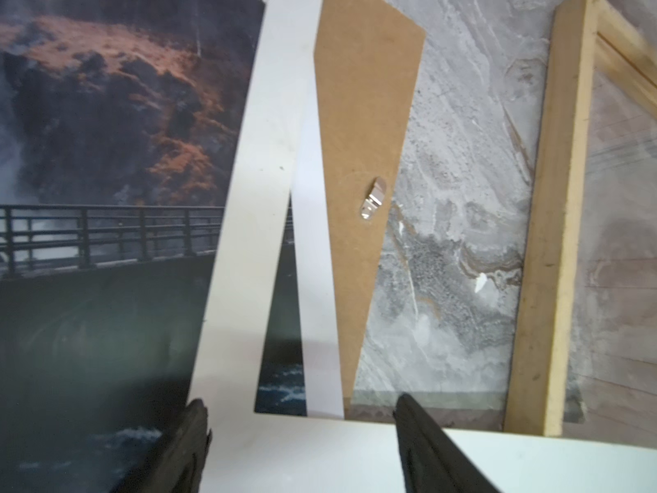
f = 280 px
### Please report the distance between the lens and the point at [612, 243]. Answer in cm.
23.7 centimeters

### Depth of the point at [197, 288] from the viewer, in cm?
10.6 centimeters

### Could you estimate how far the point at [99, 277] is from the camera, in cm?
9.2 centimeters

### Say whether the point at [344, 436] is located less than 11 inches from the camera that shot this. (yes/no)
yes

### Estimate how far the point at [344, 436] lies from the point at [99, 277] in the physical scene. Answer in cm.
11.6 centimeters

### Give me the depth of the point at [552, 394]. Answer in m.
0.160 meters

